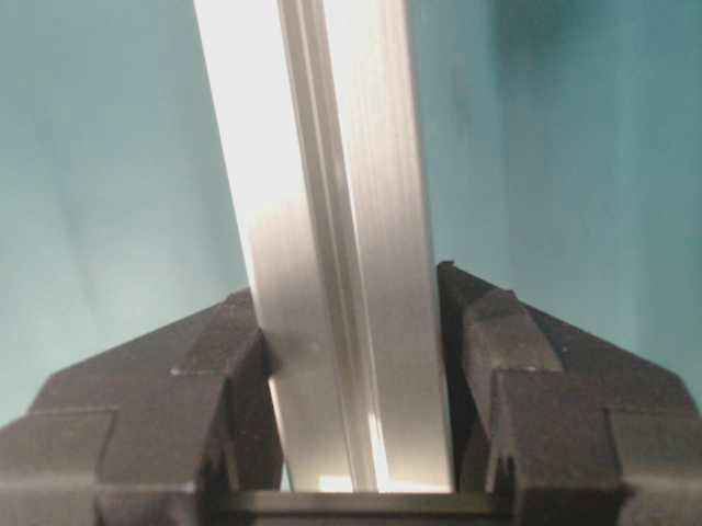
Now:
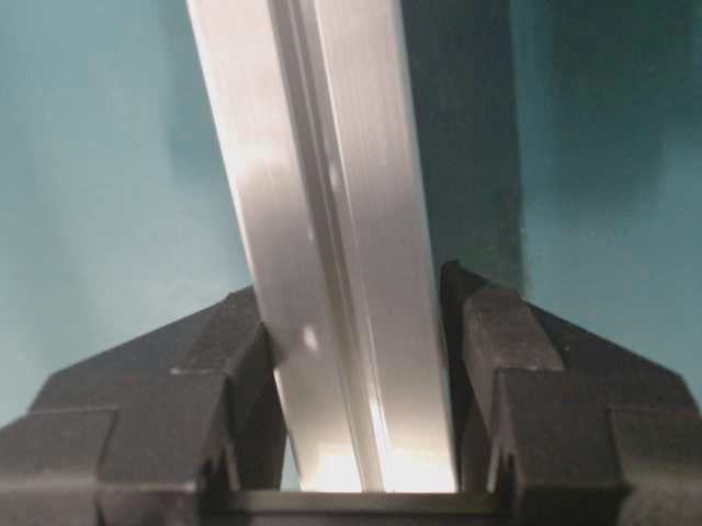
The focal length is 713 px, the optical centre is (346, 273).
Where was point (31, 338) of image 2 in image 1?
[179, 150]
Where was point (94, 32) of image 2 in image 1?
out of view
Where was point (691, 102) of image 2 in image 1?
[537, 26]
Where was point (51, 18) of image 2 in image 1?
out of view
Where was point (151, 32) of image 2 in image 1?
out of view
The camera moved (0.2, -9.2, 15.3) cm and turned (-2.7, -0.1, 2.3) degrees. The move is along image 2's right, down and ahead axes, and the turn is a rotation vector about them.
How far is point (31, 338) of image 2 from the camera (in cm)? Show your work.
In image 1: (179, 150)
Lens distortion: small
Without the rotation = (179, 150) rotated by (2.7, 0.1, -2.3) degrees = (173, 122)
Parallax in y = 122 - 338 = -216 px
Pixels from centre = 122 - 273 = -151 px
Depth = (focal length × move down - pixels from centre × move ahead) / parallax = (713 × (-9.2) - (-151) × 15.3) / (-216) = (-6559.6 - (-2310.3)) / (-216) = -4249.3 / (-216) = 19.7 cm
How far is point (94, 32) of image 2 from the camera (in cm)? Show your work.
In image 1: out of view, so can't triangulate
Depth ≈ 16.1 cm
